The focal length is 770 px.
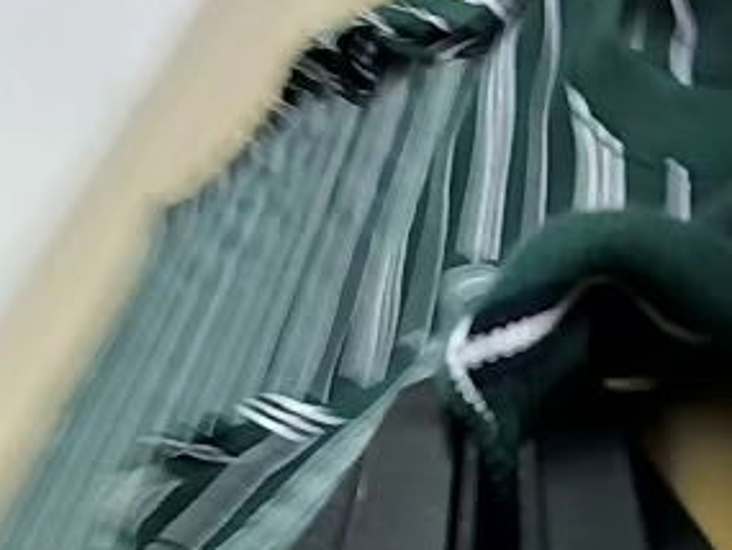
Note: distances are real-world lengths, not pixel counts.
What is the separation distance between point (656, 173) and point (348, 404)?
9.0 cm

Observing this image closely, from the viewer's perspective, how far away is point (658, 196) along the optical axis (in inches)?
4.47

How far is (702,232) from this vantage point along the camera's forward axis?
3.17 inches

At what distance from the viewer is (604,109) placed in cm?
14.1

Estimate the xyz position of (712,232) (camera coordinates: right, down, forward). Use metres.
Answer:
(0.040, -0.005, 0.086)

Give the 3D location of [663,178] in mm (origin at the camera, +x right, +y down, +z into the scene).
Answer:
(46, -15, 115)

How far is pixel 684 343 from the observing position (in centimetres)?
8.3

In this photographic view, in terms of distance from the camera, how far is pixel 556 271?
81 millimetres

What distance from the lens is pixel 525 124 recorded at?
17.2 cm

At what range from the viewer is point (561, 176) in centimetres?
14.4

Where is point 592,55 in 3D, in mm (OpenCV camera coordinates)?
(45, -44, 151)

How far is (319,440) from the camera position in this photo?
0.592 ft

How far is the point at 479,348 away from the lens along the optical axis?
0.263 feet
